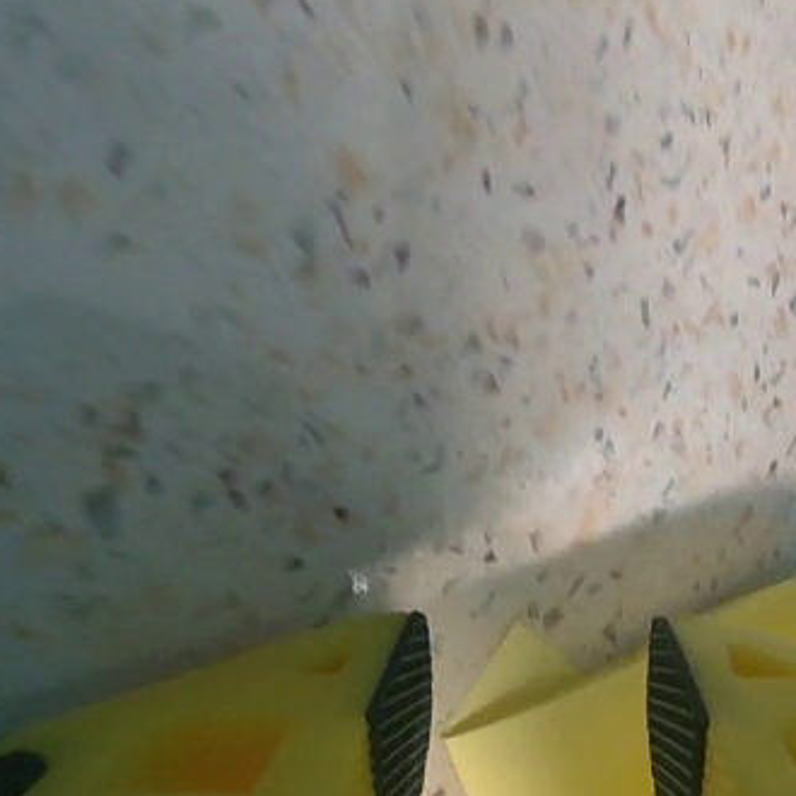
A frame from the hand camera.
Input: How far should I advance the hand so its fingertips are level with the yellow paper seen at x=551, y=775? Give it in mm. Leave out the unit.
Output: 9
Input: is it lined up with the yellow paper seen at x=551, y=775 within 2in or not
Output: yes
